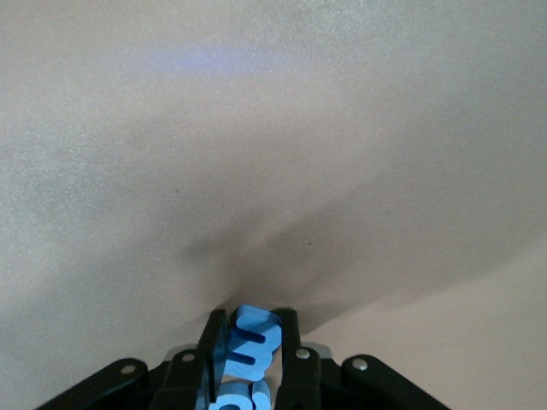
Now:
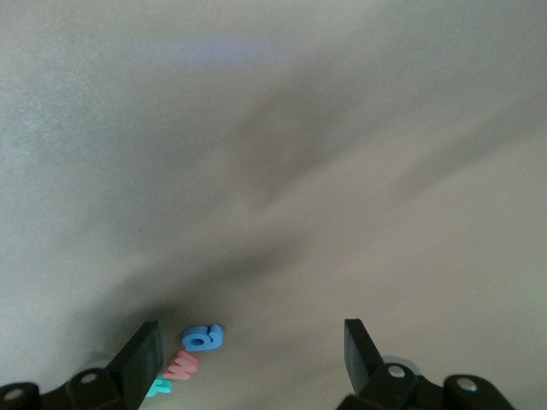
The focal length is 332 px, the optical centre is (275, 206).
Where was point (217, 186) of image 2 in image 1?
[313, 121]
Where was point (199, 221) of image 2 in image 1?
[273, 183]
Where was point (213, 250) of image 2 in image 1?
[284, 240]
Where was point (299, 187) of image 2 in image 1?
[434, 135]
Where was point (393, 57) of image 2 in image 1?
out of view
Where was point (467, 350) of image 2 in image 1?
out of view
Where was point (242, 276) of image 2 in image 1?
[320, 291]
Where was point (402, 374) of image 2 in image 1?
on the gripper
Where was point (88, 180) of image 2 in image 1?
[112, 91]
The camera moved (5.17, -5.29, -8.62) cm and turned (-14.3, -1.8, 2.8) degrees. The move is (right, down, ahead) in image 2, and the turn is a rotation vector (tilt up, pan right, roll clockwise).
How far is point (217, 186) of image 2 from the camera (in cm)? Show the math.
Match in image 1: (313, 121)
Lens distortion: small
With the camera's turn undone = (313, 121) rotated by (14.3, 1.8, -2.8) degrees = (321, 22)
Shift in y = 22 - 186 = -164 px
Pixels from centre = 22 - 206 = -184 px
Depth = (focal length * move down - pixels from centre * move ahead) / shift = (332 * (-5.29) - (-184) * (-8.62)) / (-164) = (-1756.28 - 1586.08) / (-164) = -3342.36 / (-164) = 20.4 cm
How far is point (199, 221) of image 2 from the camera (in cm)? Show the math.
Match in image 1: (273, 183)
Lens distortion: small
With the camera's turn undone = (273, 183) rotated by (14.3, 1.8, -2.8) degrees = (280, 96)
Shift in y = 96 - 221 = -125 px
Pixels from centre = 96 - 206 = -110 px
Depth = (focal length * move down - pixels from centre * move ahead) / shift = (332 * (-5.29) - (-110) * (-8.62)) / (-125) = (-1756.28 - 948.2) / (-125) = -2704.48 / (-125) = 21.6 cm
